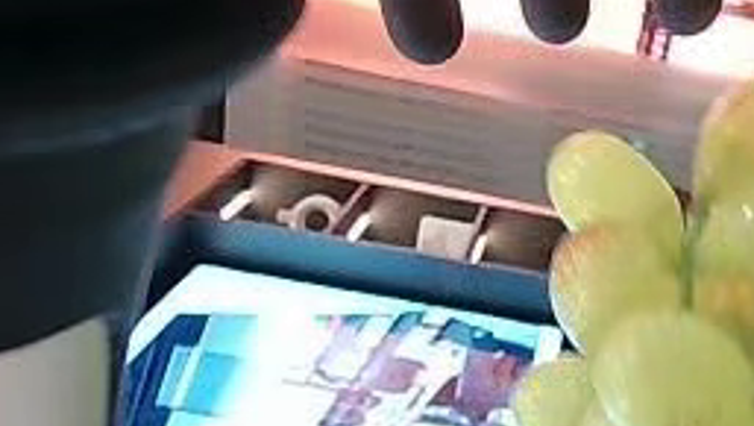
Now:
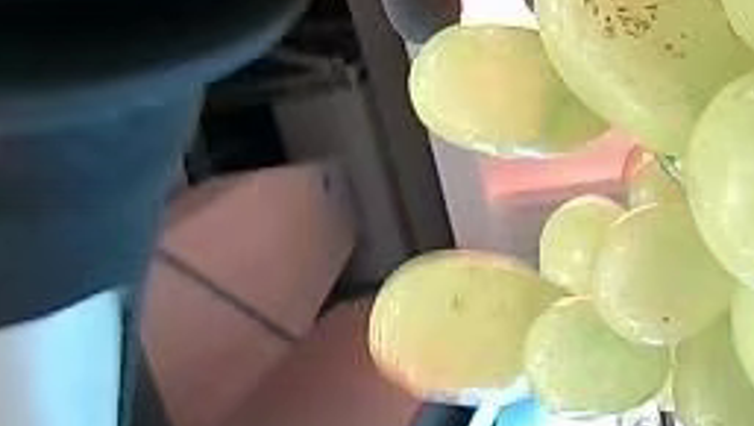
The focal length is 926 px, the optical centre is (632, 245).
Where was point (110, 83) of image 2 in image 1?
on the gripper
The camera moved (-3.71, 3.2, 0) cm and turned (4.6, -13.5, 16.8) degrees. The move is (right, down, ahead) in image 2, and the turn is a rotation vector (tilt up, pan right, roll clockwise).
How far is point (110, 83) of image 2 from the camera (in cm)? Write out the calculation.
Same point in image 1: it moves with the camera, so can't triangulate
Depth ≈ 4.8 cm
